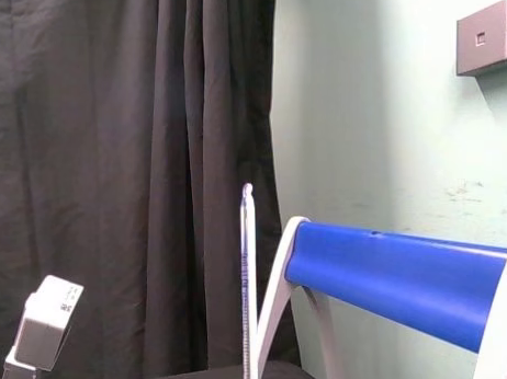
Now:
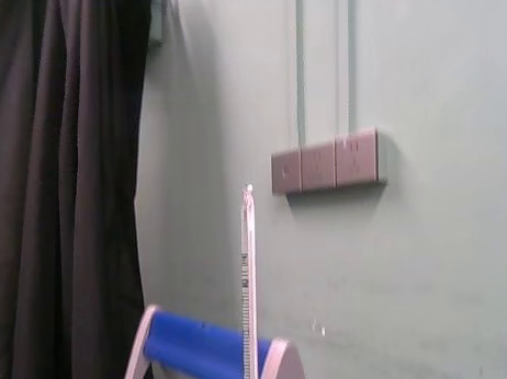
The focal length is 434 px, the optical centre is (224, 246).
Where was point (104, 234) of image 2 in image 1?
[236, 152]
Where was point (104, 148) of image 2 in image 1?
[234, 49]
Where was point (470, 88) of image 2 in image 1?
out of view
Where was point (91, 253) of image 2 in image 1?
[222, 172]
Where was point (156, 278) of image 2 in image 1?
[294, 207]
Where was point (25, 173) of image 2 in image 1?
[152, 91]
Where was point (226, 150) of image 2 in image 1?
[385, 34]
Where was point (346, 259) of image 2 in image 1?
out of view
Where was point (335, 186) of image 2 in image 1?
out of view
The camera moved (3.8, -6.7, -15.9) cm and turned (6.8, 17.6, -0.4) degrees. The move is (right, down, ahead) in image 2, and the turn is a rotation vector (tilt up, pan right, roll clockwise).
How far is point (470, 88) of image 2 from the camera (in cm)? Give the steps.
Same point in image 1: out of view, so can't triangulate
Estimated depth ≈ 65.2 cm
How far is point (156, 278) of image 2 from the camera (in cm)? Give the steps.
Same point in image 1: (294, 207)
Lens distortion: small
Corrected for the turn = (294, 207) rotated by (-6.8, -17.6, 0.4) degrees = (160, 259)
Shift in y = 259 - 278 = -19 px
Pixels from centre = 259 - 246 = 13 px
Depth = (focal length × move down - pixels from centre × move ahead) / shift = (434 × (-6.7) - 13 × (-15.9)) / (-19) = (-2907.8 - (-206.7)) / (-19) = -2701.1 / (-19) = 142.2 cm
